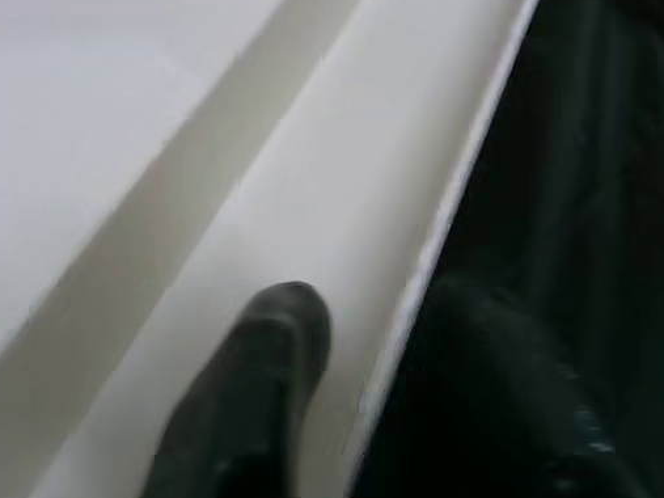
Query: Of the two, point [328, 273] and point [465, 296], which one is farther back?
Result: point [328, 273]
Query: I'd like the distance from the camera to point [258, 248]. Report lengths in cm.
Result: 13.4 centimetres
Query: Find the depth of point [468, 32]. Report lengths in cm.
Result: 17.1 centimetres
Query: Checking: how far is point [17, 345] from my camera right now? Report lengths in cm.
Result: 9.5 centimetres
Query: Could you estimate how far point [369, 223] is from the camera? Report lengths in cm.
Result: 13.4 centimetres
